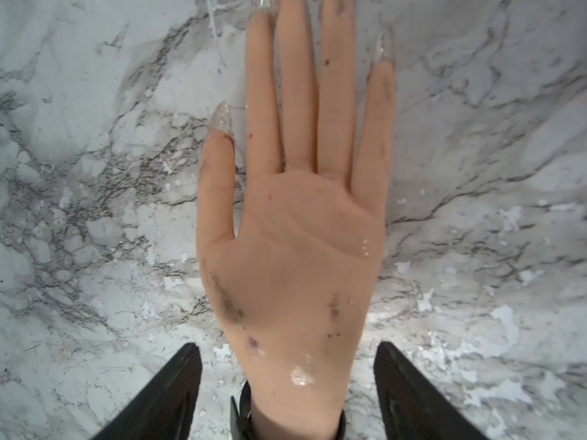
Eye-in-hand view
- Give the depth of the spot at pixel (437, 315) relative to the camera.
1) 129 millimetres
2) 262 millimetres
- 1
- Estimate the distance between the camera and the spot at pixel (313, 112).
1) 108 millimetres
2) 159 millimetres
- 1
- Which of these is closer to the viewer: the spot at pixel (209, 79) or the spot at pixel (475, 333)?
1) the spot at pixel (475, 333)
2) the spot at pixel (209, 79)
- 1
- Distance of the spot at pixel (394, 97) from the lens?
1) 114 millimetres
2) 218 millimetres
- 1
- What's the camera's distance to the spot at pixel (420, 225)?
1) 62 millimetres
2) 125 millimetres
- 2
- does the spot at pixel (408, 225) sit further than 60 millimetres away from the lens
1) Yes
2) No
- 1
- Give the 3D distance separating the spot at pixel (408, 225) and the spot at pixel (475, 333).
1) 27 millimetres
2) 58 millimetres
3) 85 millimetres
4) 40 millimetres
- 2
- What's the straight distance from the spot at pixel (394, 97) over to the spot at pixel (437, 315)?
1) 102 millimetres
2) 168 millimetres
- 1
